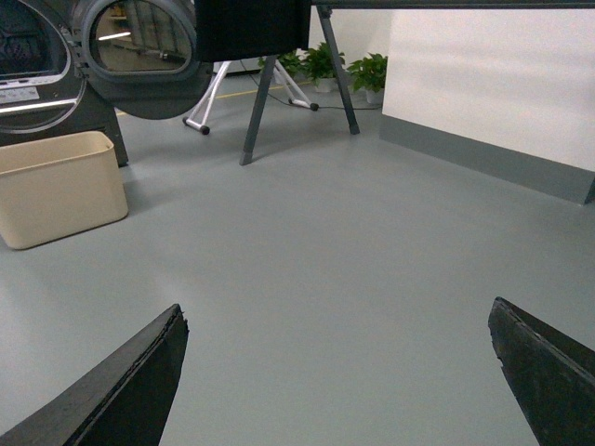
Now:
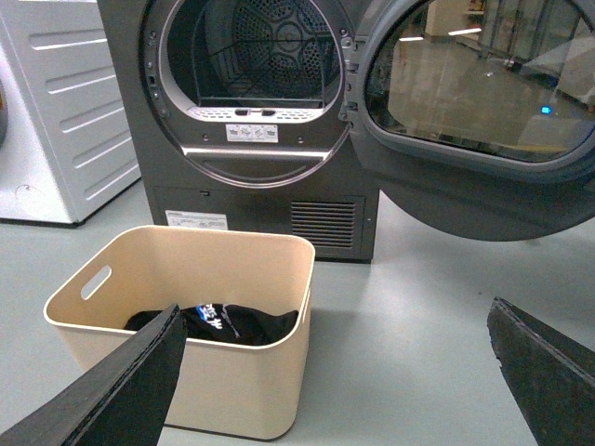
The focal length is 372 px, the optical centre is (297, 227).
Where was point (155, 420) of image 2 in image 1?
on the gripper
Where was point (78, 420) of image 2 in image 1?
on the gripper
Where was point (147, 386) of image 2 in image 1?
on the gripper
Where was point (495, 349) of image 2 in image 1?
on the gripper
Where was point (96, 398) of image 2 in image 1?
on the gripper
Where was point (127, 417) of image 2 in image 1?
on the gripper
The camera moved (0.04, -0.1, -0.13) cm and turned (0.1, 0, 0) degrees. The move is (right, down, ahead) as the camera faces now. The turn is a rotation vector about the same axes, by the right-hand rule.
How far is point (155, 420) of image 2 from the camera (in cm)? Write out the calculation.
Same point in image 1: it moves with the camera, so can't triangulate
Estimated depth ≈ 8.3 cm
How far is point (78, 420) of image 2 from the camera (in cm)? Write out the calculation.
Same point in image 1: it moves with the camera, so can't triangulate
Estimated depth ≈ 6.2 cm
